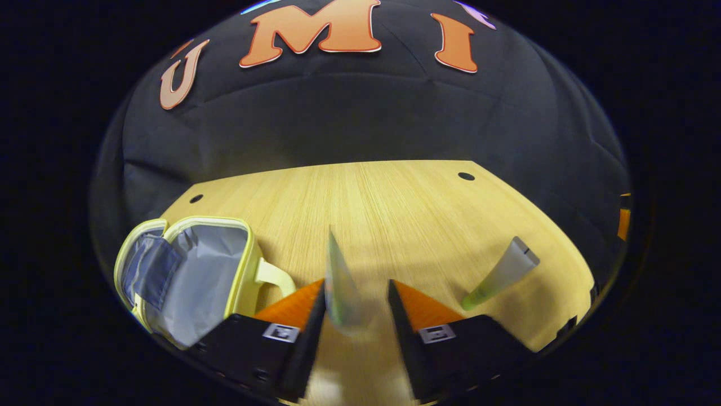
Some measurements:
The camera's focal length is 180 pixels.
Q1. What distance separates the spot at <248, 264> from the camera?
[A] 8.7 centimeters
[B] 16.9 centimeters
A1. [B] 16.9 centimeters

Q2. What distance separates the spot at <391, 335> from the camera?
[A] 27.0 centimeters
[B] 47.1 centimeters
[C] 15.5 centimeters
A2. [C] 15.5 centimeters

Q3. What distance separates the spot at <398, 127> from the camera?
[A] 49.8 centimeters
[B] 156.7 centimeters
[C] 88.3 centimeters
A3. [A] 49.8 centimeters

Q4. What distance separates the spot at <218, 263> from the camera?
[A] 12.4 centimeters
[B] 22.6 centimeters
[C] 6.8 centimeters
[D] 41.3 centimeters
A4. [B] 22.6 centimeters

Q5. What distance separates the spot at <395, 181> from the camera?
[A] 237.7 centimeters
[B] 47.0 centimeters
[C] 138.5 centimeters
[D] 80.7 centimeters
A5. [B] 47.0 centimeters

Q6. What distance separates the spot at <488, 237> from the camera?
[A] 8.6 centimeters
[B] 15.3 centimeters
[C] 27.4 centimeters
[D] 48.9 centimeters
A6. [C] 27.4 centimeters

